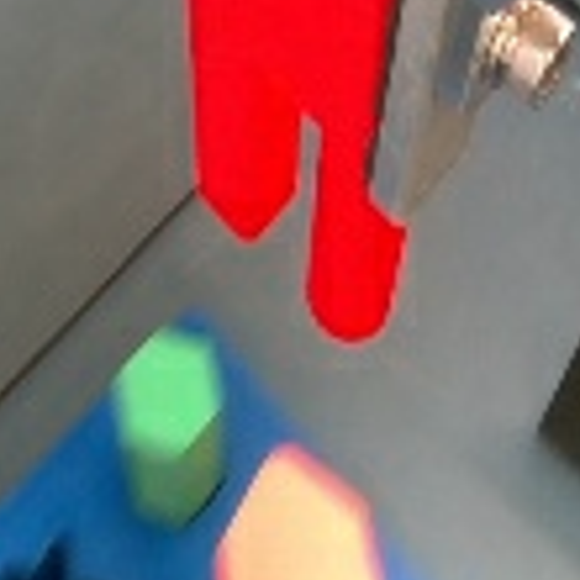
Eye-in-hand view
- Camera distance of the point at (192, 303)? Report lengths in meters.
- 0.457 meters
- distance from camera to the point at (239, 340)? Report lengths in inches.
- 17.7 inches
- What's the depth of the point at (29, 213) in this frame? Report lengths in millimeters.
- 422 millimeters
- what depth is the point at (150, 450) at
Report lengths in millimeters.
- 314 millimeters
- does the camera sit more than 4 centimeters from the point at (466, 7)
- yes
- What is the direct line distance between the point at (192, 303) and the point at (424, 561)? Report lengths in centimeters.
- 15.7 centimeters
